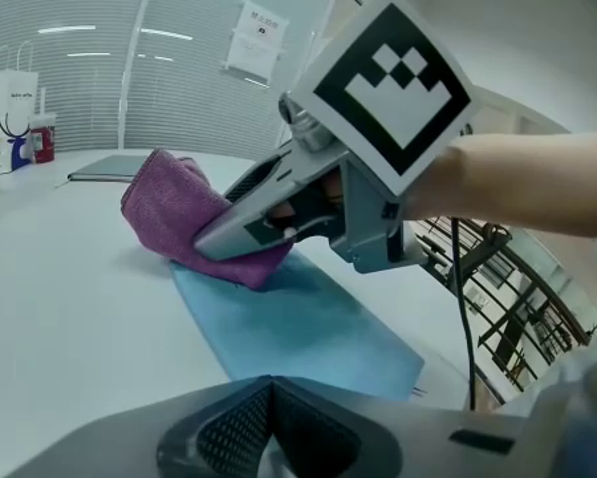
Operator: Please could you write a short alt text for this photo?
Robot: A person uses a grey hand-held gripper to hold a cloth over a flat blue item on a white table.
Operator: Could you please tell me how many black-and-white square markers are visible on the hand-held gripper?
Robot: One marker
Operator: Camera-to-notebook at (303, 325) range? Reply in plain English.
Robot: It's about 15.0 centimetres away.
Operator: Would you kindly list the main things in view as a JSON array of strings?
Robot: ["cloth", "flat blue item", "hand-held gripper", "black-and-white marker", "person's arm", "white table", "white paper bag", "red and white container", "paper sign", "black cable"]
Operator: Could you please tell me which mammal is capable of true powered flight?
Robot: The bat
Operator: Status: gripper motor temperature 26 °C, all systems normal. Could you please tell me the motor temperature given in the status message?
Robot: The motor temperature is 26 °C.
